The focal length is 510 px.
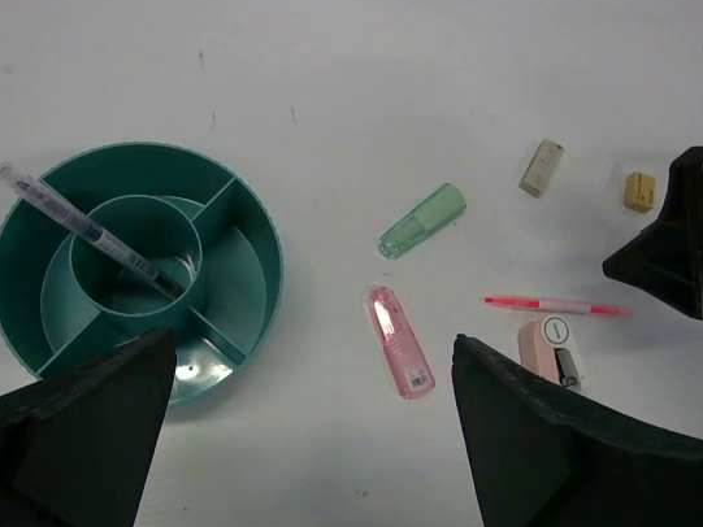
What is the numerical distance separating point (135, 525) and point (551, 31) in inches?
21.96

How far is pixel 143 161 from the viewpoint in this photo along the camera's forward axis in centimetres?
29.2

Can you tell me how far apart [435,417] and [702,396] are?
0.25m

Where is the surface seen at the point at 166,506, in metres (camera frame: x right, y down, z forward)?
(-0.120, 0.158, 0.317)

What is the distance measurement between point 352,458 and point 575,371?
0.596ft

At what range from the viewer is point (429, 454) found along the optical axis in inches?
14.53

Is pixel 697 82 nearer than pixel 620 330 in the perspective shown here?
No

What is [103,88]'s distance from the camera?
38.7 centimetres

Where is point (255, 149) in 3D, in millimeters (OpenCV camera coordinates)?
(-76, -89, 404)

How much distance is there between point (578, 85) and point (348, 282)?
0.31 metres

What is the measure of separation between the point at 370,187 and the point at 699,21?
0.44 meters

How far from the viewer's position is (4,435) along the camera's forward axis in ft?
0.23

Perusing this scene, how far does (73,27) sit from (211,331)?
0.29m

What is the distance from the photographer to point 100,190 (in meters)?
0.29

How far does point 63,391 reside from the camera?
9.1 cm

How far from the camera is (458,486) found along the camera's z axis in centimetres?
36.8

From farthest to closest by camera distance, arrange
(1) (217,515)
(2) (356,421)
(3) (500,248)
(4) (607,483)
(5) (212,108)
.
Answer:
(3) (500,248) → (5) (212,108) → (2) (356,421) → (1) (217,515) → (4) (607,483)

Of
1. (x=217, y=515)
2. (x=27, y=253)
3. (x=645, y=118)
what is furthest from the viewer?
(x=645, y=118)

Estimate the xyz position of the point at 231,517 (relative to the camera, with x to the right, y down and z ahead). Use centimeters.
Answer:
(-7.9, 16.8, 32.5)

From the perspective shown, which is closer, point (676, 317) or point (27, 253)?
point (27, 253)

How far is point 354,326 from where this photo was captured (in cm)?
38.2

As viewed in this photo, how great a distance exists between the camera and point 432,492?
14.24 inches

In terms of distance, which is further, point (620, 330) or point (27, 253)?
point (620, 330)
